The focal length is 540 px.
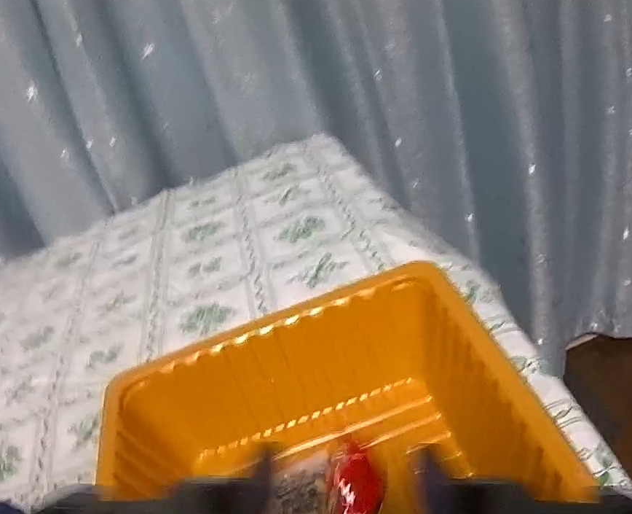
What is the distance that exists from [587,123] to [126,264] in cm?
87.1

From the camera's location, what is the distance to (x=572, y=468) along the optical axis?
179 millimetres

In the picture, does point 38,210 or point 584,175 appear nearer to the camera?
point 38,210

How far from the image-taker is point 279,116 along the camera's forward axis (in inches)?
30.49

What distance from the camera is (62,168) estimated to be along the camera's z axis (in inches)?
28.87

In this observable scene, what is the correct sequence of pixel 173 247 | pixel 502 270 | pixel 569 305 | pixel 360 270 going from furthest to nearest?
pixel 569 305
pixel 502 270
pixel 173 247
pixel 360 270

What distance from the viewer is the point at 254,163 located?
75.6cm

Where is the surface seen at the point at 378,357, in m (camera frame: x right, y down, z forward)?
(0.038, 0.061, 0.329)

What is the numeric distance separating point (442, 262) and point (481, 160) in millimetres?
531

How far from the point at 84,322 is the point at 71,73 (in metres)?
0.385

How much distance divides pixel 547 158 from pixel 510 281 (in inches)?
10.27

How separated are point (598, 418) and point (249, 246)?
0.961 metres

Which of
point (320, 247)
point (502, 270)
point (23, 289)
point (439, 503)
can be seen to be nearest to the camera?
point (439, 503)

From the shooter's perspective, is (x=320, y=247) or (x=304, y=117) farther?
(x=304, y=117)

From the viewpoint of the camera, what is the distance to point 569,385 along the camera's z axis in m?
1.184

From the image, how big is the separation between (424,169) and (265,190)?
14.76 inches

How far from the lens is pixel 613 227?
107.9 centimetres

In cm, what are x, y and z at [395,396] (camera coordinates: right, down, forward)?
(4.9, 8.5, 32.6)

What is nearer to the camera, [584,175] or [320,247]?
[320,247]

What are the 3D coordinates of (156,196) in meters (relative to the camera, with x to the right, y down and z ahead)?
(-0.228, -0.090, 0.763)

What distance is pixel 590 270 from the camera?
113.6 cm

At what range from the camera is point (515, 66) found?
76.2cm

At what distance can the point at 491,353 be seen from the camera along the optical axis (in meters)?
0.246
